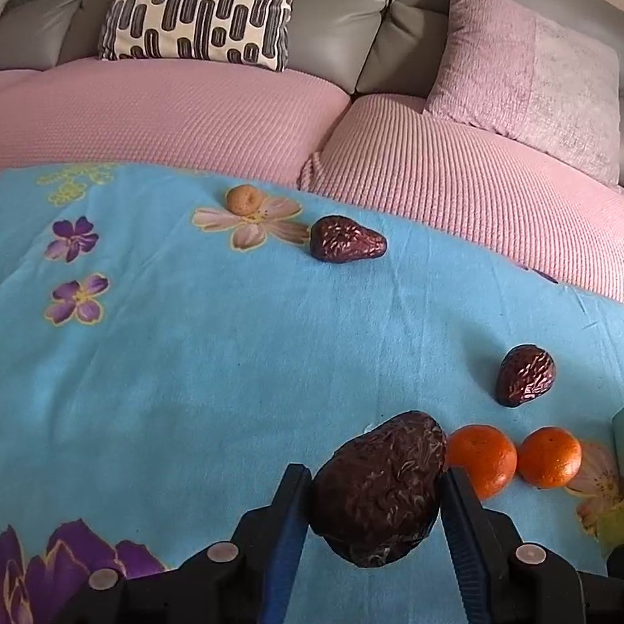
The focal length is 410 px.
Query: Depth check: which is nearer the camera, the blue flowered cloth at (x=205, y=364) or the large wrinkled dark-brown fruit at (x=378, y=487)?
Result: the large wrinkled dark-brown fruit
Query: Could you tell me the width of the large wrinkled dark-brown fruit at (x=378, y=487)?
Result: 1.4 inches
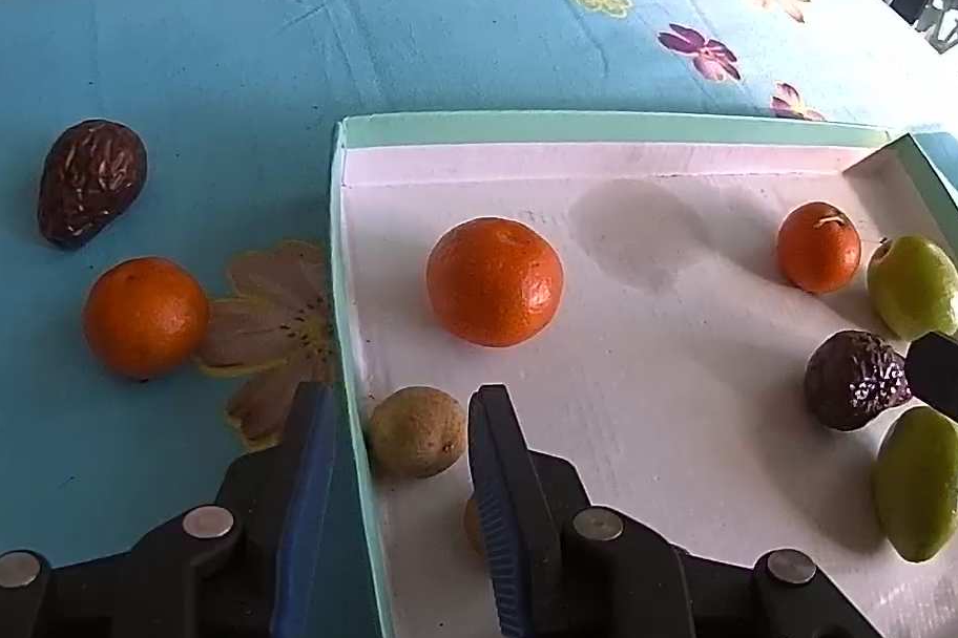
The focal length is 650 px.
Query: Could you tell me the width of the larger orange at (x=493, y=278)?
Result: 1.5 inches
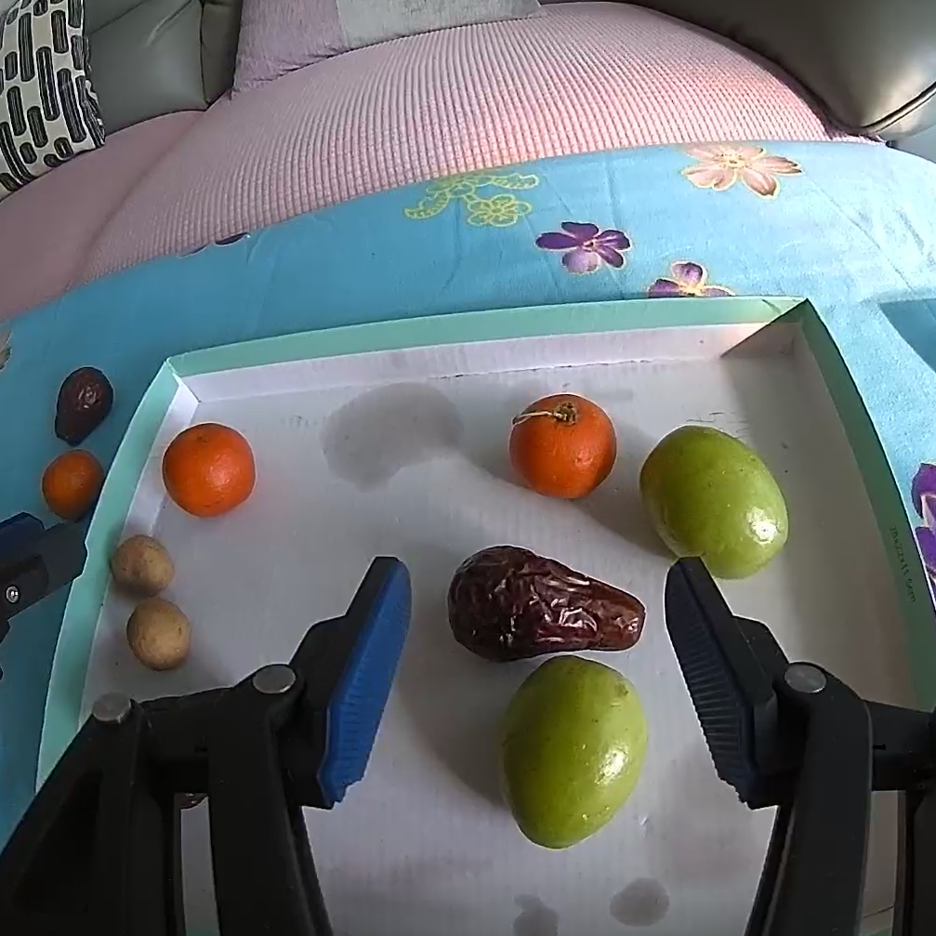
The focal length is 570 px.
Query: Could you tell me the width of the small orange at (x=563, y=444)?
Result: 1.4 inches
